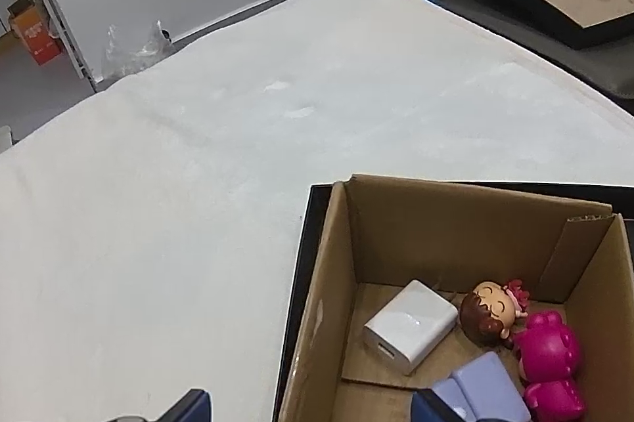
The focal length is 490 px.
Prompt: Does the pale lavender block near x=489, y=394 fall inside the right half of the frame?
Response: yes

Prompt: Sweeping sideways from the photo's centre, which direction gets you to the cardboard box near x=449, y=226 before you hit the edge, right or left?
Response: right

